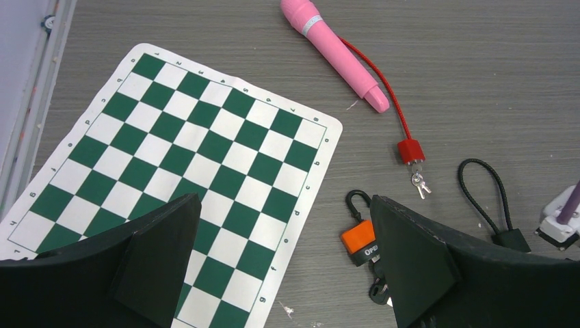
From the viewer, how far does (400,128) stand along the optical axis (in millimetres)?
435

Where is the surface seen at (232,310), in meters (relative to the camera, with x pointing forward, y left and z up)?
(0.337, 0.066, -0.168)

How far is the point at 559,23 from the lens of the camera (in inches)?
21.01

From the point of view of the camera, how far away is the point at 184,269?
0.127 meters

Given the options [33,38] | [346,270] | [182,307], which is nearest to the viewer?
[182,307]

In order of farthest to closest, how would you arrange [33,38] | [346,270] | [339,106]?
1. [33,38]
2. [339,106]
3. [346,270]

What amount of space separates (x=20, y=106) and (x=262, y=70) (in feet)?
1.225

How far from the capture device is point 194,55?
17.60 inches

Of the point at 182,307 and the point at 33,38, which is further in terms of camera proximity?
the point at 33,38

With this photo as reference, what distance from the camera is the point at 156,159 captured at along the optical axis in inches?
15.26

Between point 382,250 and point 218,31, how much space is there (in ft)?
1.460

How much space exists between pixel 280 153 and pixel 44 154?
0.308 meters

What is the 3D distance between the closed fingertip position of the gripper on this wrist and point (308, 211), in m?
0.238

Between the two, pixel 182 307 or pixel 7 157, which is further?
pixel 7 157

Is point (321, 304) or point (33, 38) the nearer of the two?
point (321, 304)

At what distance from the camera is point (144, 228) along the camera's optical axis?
0.311 feet

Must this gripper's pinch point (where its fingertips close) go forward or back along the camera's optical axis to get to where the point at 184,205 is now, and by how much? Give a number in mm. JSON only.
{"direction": "back", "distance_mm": 23}

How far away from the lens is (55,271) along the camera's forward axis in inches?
2.26

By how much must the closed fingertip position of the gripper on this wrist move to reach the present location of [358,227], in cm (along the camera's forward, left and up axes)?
(21.3, -8.7, -5.9)

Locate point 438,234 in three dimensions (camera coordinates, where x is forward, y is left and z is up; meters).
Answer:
(0.090, -0.045, -0.022)

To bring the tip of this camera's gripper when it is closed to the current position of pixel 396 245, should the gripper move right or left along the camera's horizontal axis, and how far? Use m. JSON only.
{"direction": "right", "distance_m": 0.045}

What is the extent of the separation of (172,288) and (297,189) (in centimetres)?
28.3

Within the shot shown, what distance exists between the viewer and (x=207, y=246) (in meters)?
0.358

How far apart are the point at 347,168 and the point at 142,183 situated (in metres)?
0.269

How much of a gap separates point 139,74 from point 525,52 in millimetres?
633

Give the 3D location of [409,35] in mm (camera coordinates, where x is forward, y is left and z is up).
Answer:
(495, -201, 218)

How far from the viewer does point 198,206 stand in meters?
0.151
